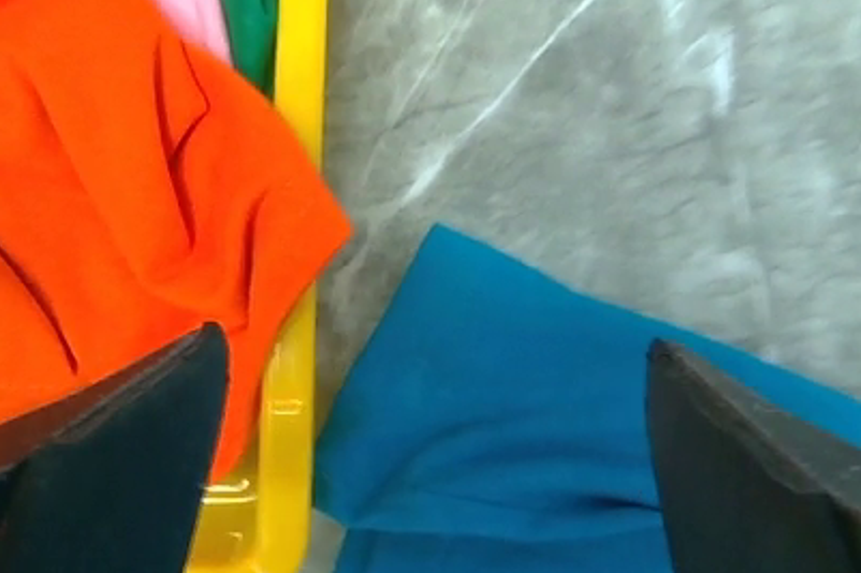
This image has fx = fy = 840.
What is the forward (approach-axis) distance from the jaw tips to the orange shirt at (33, 185)?
A. 3.7 inches
B. 2.3 inches
B

Relative to the hand, does the orange shirt at (33, 185) fall on the left or right?
A. left
B. right
A

